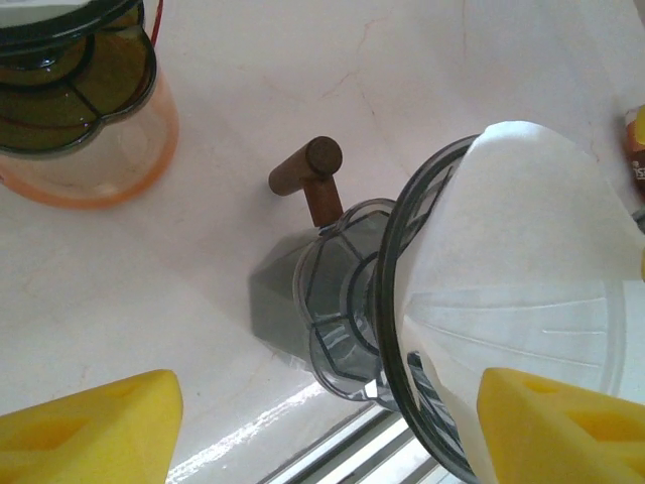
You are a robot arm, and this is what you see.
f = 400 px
Compared with the spot at pixel (374, 143), is the spot at pixel (547, 212) farther from the camera? Yes or no?
no
Estimate the distance between the camera and the spot at pixel (156, 382).
8.4 centimetres
Estimate depth: the spot at pixel (96, 46).
15.5 centimetres
Distance of the spot at pixel (314, 14) from the lens?
30.7 centimetres
Between the spot at pixel (314, 14) and the spot at pixel (547, 212), how far is it?
25.7 centimetres
